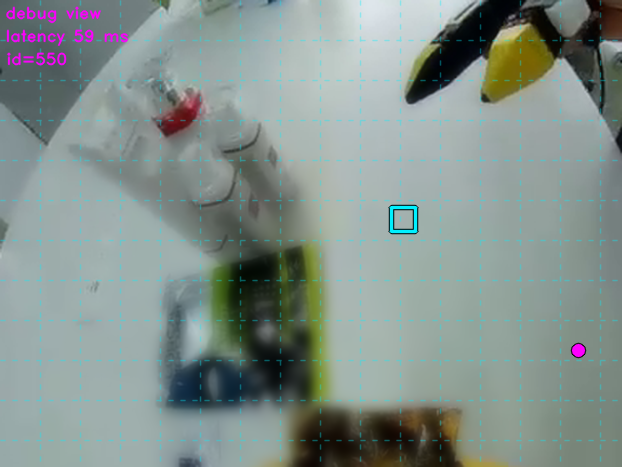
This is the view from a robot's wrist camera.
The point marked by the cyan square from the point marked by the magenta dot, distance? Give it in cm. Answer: roughly 16.6cm
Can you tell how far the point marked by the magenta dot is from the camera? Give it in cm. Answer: Somewhere near 17.1cm.
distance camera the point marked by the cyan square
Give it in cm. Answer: It's 26.4cm away.
